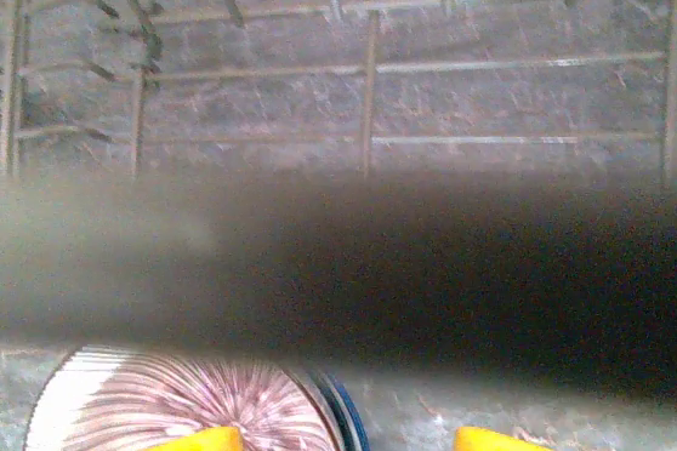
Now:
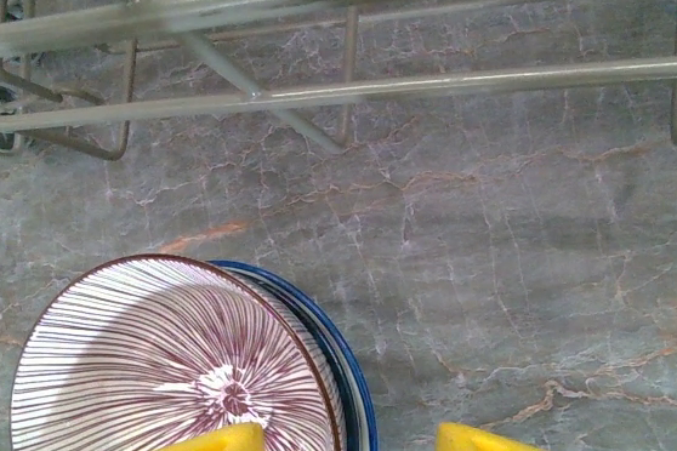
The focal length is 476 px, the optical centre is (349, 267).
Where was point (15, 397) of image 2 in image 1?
[31, 435]
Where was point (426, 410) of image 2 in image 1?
[405, 445]
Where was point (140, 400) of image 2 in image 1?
[144, 430]
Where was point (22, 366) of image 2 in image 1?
[41, 408]
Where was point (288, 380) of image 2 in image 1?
[289, 420]
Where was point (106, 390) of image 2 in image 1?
[114, 422]
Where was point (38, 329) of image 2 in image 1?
[60, 374]
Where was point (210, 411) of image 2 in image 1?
hidden
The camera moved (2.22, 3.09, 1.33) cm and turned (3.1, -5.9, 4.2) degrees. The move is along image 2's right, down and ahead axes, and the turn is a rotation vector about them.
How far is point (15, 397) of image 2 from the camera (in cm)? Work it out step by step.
In image 1: (31, 435)
Lens distortion: small
With the camera's turn undone = (31, 435) rotated by (-3.1, 5.9, -4.2) degrees = (105, 474)
Disparity in x = 105 - 15 = 90 px
Pixels from centre = 105 - 349 = -244 px
Depth = (focal length * move right - pixels from centre * move ahead) / disparity = (476 * 2.22 - (-244) * 1.33) / 90 = (1056.72 - (-324.52)) / 90 = 1381.24 / 90 = 15.3 cm
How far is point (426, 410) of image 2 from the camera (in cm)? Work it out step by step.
In image 1: (405, 445)
Lens distortion: small
With the camera's turn undone = (405, 445) rotated by (-3.1, 5.9, -4.2) degrees = (472, 472)
Disparity in y = 472 - 410 = 62 px
Pixels from centre = 472 - 267 = 205 px
Depth = (focal length * move down - pixels from centre * move ahead) / disparity = (476 * 3.09 - 205 * 1.33) / 62 = (1470.84 - 272.65) / 62 = 1198.19 / 62 = 19.3 cm
